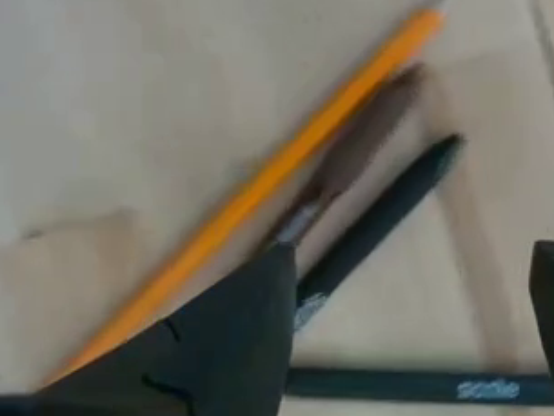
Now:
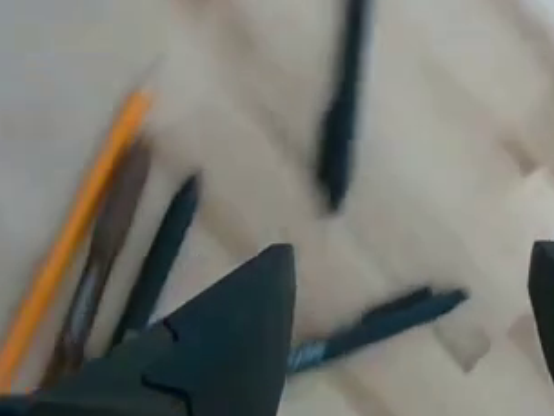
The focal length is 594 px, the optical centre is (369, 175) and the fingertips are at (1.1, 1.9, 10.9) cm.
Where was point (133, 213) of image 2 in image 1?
[374, 155]
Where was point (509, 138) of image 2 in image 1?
out of view
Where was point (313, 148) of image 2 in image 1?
out of view
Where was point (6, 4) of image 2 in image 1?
out of view
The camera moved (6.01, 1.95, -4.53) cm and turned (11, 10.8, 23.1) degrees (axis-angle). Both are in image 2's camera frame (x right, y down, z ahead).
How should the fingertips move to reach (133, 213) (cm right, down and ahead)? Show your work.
In image 1: (374, 155)
Lens distortion: small
With the camera's turn undone = (374, 155) rotated by (-11, -10.8, -23.1) degrees = (278, 290)
Disparity in x = 278 - 133 = 145 px
Pixels from centre = 278 - 369 = -91 px
Depth = (focal length * move right - pixels from centre * move ahead) / disparity = (594 * 6.01 - (-91) * (-4.53)) / 145 = (3569.94 - 412.23) / 145 = 3157.71 / 145 = 21.8 cm
Right of the camera = (x - centre x) * depth / focal length = (133 - 369) * 21.8 / 594 = -8.7 cm
Down from the camera = (y - centre y) * depth / focal length = (213 - 175) * 21.8 / 594 = 1.4 cm
From the fingertips = (right, down, depth) - fingertips = (-8.7, 1.4, 21.8) - (1.1, 1.9, 10.9) = (-9.8, -0.5, 10.9) cm
Between the fingers? no
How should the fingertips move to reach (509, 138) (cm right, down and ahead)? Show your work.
In image 1: out of view, so can't triangulate
Depth: about 26.9 cm
Right of the camera = (x - centre x) * depth / focal length = (509 - 369) * 26.9 / 594 = 6.3 cm
Down from the camera = (y - centre y) * depth / focal length = (138 - 175) * 26.9 / 594 = -1.7 cm
From the fingertips = (right, down, depth) - fingertips = (6.3, -1.7, 26.9) - (1.1, 1.9, 10.9) = (5.2, -3.6, 16.0) cm
Between the fingers? no
